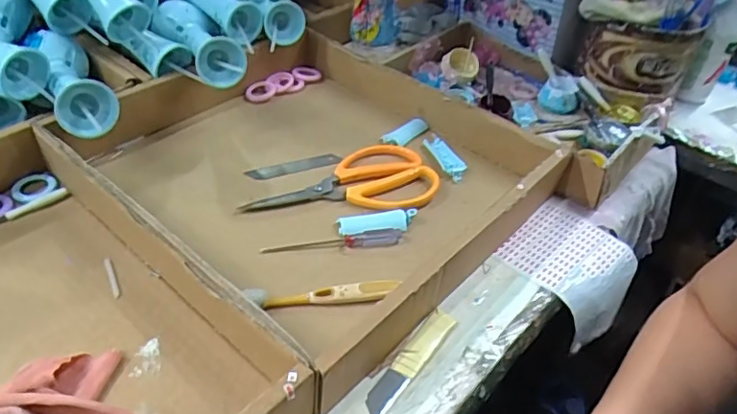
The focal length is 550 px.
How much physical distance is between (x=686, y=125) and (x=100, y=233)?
679mm

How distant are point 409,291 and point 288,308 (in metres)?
0.101

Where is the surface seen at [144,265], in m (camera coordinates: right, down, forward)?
(-0.183, 0.048, 0.446)

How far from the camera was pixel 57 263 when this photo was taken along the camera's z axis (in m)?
0.448

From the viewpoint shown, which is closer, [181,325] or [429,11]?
[181,325]

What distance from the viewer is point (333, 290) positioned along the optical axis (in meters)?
0.429

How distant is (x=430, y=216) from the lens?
0.522 m

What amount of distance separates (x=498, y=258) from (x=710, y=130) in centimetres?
39.0

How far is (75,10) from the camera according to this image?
57.0cm

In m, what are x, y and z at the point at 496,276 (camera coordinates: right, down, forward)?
(0.112, 0.061, 0.479)

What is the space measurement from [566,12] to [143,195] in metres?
0.527

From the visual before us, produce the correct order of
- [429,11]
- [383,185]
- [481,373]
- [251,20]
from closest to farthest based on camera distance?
[481,373]
[383,185]
[251,20]
[429,11]

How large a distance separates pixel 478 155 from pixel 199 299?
0.333m

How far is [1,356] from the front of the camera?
1.244 feet

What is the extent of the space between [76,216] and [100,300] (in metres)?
0.104

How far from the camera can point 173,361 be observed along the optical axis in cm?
38.5

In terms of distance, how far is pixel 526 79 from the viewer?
74.3cm

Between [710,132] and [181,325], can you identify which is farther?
[710,132]

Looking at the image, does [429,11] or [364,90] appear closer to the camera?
[364,90]

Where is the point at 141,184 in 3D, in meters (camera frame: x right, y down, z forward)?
(-0.210, -0.021, 0.507)

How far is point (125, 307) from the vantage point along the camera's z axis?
0.417 meters

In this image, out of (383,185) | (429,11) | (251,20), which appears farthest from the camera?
(429,11)

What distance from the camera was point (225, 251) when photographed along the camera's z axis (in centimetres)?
46.1
